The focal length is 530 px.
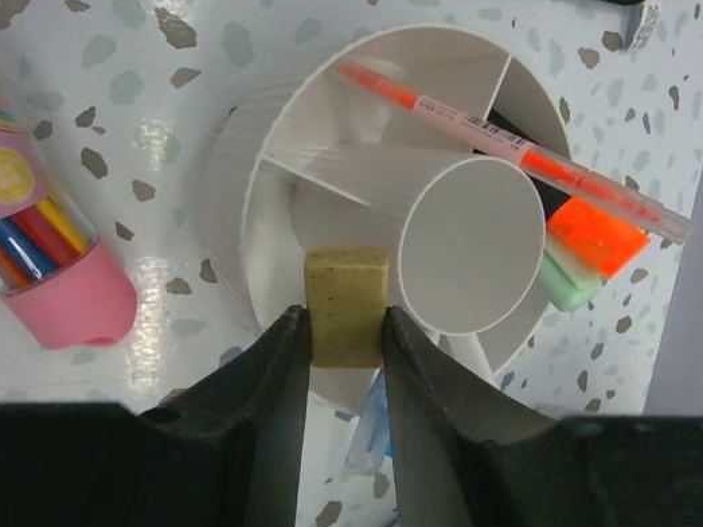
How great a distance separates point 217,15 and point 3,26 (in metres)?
0.084

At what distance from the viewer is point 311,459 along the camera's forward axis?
0.315 metres

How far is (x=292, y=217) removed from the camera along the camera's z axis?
24.1 centimetres

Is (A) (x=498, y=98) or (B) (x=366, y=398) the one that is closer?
(B) (x=366, y=398)

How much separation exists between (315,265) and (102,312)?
11.9 cm

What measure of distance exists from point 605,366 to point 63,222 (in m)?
0.396

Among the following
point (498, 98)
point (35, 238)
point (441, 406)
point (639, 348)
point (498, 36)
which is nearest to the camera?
point (441, 406)

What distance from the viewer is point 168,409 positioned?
0.261ft

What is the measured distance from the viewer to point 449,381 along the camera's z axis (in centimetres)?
9.2

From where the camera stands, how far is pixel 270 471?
0.080 metres

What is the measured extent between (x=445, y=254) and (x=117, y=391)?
0.170m

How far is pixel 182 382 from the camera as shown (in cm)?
26.7

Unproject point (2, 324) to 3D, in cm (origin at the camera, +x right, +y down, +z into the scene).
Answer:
(-15.0, 2.6, 22.4)

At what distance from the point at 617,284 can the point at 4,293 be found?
1.295ft

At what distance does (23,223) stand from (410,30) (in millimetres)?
151

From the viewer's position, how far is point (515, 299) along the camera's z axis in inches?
7.54

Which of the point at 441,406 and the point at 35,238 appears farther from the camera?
the point at 35,238

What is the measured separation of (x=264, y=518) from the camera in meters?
0.075

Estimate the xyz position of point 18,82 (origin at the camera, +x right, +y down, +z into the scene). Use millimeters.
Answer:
(-132, -72, 206)

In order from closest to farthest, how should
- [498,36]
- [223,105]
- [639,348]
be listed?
[223,105], [498,36], [639,348]

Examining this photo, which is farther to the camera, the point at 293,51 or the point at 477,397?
the point at 293,51

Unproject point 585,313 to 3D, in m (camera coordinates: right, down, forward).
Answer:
(0.175, 0.038, 0.396)

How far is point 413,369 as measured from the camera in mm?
98
